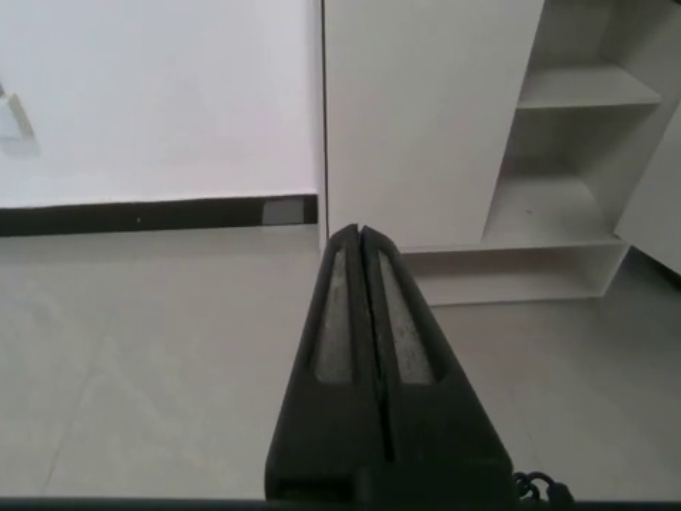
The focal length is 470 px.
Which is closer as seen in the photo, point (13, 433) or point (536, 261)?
point (13, 433)

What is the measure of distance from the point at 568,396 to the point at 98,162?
79.1 cm

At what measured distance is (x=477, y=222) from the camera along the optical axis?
0.614 m

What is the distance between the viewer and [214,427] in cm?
56.4

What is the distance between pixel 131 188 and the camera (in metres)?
0.796

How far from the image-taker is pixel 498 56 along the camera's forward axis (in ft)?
1.569

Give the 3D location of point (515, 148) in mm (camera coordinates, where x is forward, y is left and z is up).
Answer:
(803, -296, 182)

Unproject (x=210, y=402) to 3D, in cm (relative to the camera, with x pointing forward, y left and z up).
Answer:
(59.1, 16.8, -18.9)

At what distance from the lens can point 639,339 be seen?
27.00 inches

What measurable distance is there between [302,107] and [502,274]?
1.356 feet

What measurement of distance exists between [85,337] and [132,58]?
0.413 meters

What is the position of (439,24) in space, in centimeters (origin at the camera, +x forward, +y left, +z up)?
(45.3, -9.4, 22.2)

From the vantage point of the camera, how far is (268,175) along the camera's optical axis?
805 millimetres

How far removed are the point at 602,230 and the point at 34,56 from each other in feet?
2.776

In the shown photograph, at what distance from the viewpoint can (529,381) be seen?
628 millimetres

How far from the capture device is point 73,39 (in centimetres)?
64.4

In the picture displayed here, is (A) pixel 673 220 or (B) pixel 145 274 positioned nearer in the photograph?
(A) pixel 673 220

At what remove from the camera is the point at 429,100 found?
0.500m

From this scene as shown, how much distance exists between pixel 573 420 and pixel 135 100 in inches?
29.94

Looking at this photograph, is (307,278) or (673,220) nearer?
(673,220)

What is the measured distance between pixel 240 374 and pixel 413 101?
16.03 inches
